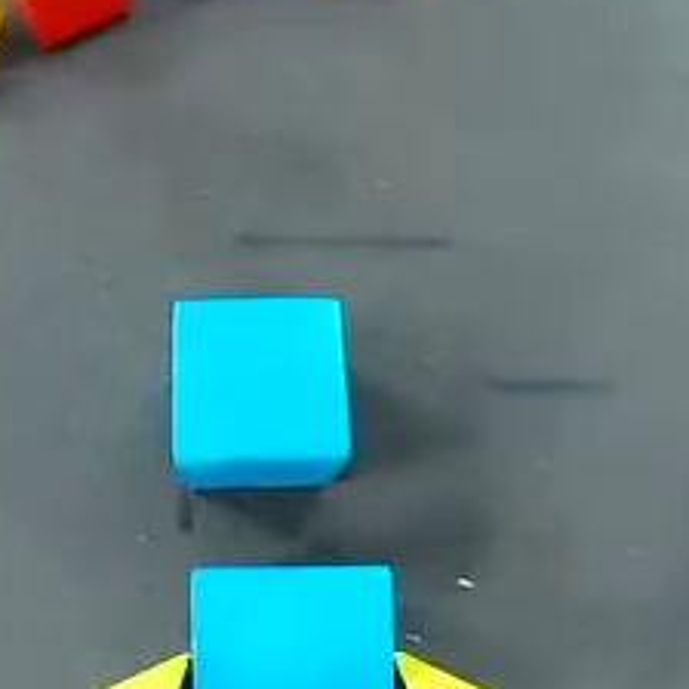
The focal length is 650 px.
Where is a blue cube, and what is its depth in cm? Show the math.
Pixel: (290, 641)
Edges: (192, 664), (392, 664)
Size in the image = 392 - 192 = 200 px
Actual size: about 3.0 cm
Distance = focal length * actual size / size in the image = 650 * 3.0 / 200 = 9.8 cm
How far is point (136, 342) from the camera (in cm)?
14.1
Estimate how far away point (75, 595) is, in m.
0.13
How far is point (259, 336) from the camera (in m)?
0.11
